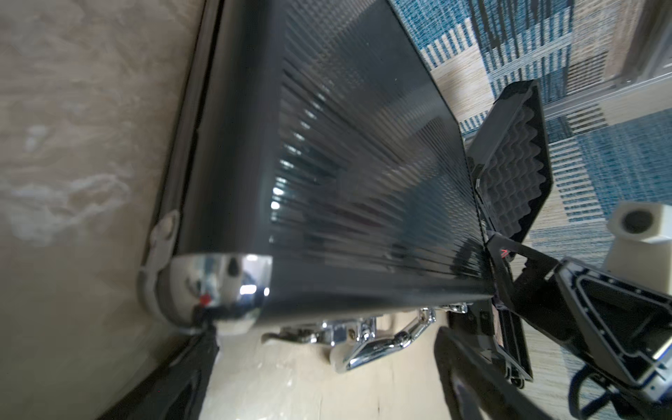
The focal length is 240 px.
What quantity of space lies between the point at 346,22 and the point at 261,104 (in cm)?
9.9

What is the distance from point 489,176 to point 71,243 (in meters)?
0.510

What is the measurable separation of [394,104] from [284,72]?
0.105 m

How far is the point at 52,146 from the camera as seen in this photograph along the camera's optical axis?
7.7 centimetres

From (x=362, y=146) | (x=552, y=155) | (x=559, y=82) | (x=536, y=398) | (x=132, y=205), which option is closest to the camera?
(x=536, y=398)

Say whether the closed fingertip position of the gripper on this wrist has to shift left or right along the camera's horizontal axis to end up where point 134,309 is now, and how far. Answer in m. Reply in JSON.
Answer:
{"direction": "left", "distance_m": 0.066}

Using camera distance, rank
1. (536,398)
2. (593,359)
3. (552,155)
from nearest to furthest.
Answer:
(536,398), (593,359), (552,155)

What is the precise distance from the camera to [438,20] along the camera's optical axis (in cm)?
43.0

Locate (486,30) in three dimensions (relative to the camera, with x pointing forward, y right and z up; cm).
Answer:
(44.7, 31.0, 31.0)

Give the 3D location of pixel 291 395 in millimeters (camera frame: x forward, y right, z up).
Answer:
(116, -16, -89)

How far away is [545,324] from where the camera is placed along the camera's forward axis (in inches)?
8.87

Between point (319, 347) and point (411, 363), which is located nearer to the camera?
point (319, 347)

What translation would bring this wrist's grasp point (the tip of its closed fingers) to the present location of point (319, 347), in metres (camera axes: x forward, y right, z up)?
(0.041, -0.003, -0.028)

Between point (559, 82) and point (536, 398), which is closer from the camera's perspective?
point (536, 398)

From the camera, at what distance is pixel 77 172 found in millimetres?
80

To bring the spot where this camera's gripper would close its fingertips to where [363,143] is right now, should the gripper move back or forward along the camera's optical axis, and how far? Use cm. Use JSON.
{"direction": "forward", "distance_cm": 2.5}

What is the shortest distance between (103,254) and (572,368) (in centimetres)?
88.2

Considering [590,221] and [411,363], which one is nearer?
[411,363]

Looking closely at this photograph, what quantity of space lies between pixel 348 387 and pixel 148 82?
7.42 inches

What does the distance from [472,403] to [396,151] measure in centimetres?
11.9

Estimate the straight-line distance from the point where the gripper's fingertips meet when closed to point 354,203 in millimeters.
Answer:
53

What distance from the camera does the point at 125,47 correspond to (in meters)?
0.099

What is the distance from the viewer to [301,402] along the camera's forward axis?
12.0cm

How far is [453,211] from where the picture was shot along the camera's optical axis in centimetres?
21.3

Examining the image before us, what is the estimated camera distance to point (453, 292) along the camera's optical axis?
0.168 metres

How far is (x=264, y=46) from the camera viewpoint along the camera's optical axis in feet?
0.284

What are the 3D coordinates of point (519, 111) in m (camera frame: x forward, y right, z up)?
(0.428, 0.358, 0.158)
